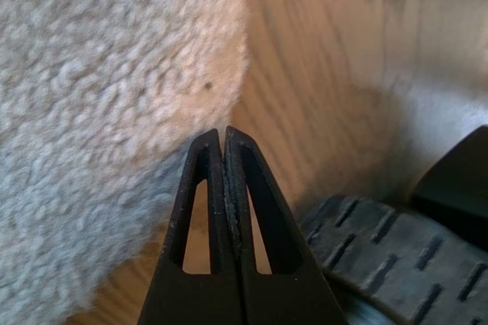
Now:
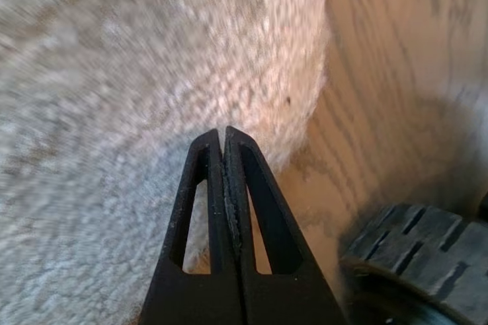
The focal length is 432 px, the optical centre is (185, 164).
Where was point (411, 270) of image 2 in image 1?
[343, 264]
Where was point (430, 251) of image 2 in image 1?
[362, 243]
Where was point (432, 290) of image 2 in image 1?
[363, 284]
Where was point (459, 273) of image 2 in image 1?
[389, 265]
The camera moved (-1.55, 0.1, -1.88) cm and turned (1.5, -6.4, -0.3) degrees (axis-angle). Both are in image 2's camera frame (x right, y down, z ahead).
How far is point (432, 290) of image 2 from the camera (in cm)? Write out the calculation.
Match in image 1: (363, 284)
Lens distortion: small
With the camera's turn undone = (363, 284) rotated by (-1.5, 6.4, 0.3) degrees = (423, 304)
Parallax in y = 304 - 290 = 14 px
Pixels from centre = 304 - 164 = 140 px
Depth = (focal length * move down - pixels from centre * move ahead) / parallax = (432 * 0.1 - 140 * (-1.88)) / 14 = (43.2 - (-263.2)) / 14 = 306.4 / 14 = 21.9 cm
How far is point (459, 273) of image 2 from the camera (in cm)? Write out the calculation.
Match in image 1: (389, 265)
Lens distortion: small
With the camera's turn undone = (389, 265) rotated by (-1.5, 6.4, 0.3) degrees = (453, 285)
Parallax in y = 285 - 273 = 12 px
Pixels from centre = 285 - 164 = 121 px
Depth = (focal length * move down - pixels from centre * move ahead) / parallax = (432 * 0.1 - 121 * (-1.88)) / 12 = (43.2 - (-227.48)) / 12 = 270.68 / 12 = 22.6 cm
